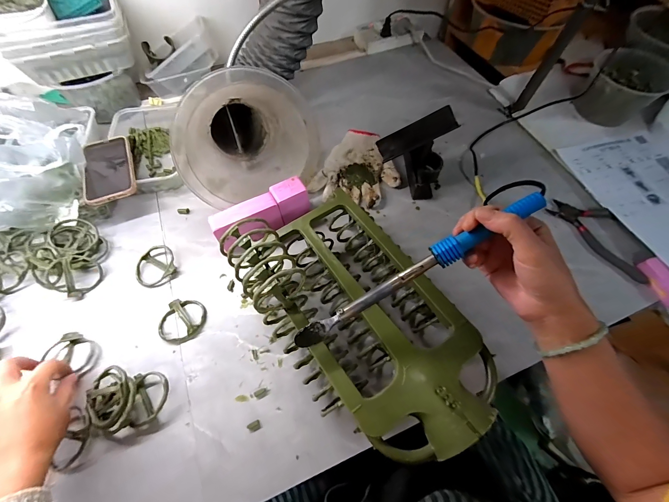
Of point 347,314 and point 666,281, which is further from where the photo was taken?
point 666,281

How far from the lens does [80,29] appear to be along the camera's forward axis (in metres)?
0.551

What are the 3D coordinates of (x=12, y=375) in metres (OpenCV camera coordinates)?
(-0.375, 0.145, 0.347)

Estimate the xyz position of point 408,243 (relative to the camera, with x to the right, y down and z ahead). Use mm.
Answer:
(128, -13, 514)

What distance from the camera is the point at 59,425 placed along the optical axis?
332 mm

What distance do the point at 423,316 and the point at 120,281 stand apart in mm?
485

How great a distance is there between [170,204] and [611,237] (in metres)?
0.789

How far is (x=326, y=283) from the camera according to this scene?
1.548ft

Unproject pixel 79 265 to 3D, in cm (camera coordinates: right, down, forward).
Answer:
(-42.0, 2.4, 49.0)

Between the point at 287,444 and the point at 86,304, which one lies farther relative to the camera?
the point at 86,304

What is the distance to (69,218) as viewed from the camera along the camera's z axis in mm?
514

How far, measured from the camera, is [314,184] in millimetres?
576

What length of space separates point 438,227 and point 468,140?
0.831 feet

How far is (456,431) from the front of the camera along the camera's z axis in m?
0.288

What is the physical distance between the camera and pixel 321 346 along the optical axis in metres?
0.347

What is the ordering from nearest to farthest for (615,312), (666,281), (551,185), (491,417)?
1. (491,417)
2. (666,281)
3. (615,312)
4. (551,185)

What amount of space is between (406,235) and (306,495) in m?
0.439

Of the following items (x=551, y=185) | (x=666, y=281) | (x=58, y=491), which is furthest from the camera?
(x=551, y=185)

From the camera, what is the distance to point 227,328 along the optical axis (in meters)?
0.444

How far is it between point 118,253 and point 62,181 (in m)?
0.155

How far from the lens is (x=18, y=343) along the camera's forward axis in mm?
438

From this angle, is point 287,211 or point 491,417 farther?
point 287,211

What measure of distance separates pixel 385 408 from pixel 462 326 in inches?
5.19
